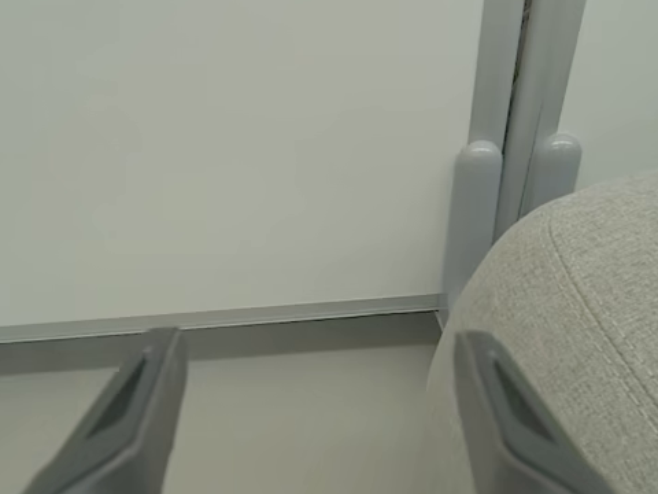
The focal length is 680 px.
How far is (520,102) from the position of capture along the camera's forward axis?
565 mm

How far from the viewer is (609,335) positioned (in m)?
0.238

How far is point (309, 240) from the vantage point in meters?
0.607

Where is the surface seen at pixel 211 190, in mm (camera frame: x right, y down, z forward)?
(-100, -47, 568)

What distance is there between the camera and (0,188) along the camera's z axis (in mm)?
544

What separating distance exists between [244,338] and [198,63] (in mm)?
312

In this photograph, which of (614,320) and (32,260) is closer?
(614,320)

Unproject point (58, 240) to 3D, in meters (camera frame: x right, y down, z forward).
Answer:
(-0.237, -0.005, 0.576)

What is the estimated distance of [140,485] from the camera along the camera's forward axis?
0.083m

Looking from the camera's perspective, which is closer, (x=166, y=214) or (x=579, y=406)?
(x=579, y=406)

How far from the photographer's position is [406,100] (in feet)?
1.799

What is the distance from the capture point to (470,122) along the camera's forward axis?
566 millimetres

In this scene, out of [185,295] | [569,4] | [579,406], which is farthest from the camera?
[185,295]

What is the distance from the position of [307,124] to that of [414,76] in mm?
91

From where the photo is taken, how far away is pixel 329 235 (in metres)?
0.607

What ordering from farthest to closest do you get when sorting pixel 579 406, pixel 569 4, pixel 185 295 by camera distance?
pixel 185 295
pixel 569 4
pixel 579 406

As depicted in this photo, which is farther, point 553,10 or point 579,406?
point 553,10

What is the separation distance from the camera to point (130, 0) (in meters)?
0.482

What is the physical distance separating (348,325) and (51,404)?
1.033 ft

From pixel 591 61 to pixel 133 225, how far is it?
0.397 m

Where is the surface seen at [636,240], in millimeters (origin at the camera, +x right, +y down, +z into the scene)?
(118, -2, 267)

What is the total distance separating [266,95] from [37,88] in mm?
173

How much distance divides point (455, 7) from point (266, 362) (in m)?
0.374
